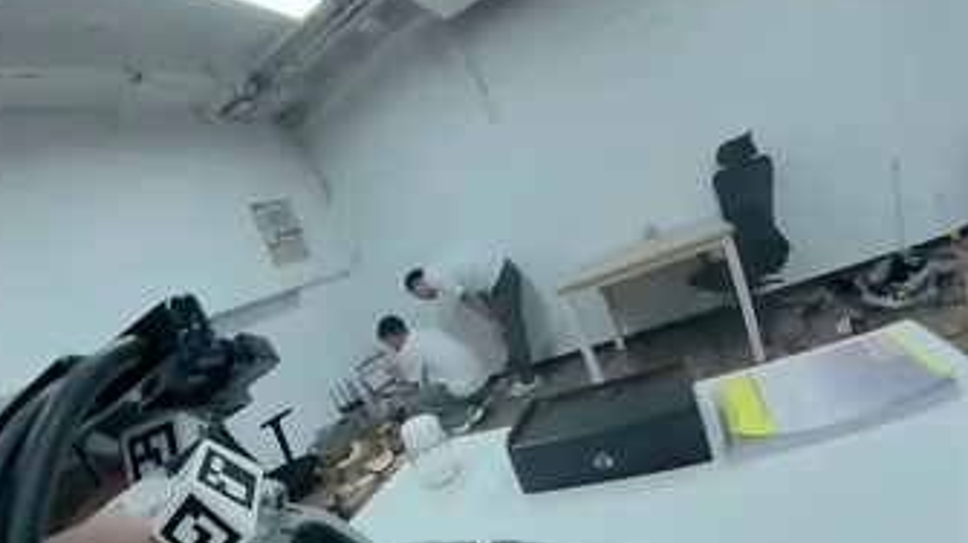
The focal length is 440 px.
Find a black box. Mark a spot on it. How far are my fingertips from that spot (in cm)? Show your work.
Where the fingertips would meet: at (456, 531), depth ≈ 10.7 cm
Black box: at (611, 434), depth ≈ 49.6 cm
Ahead = object depth − fingertip depth = 49.6 − 10.7 = 38.9 cm
Right of the fingertips ≈ 15.7 cm
Down from the fingertips ≈ 7.5 cm
Distance = √(ahead² + right² + down²) = √(38.9² + 15.7² + 7.5²) = 42.6 cm
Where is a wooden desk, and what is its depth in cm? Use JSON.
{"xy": [648, 258], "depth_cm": 214.8}
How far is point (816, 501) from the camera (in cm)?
33.0
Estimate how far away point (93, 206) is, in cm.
205.8
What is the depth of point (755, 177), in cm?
229.4
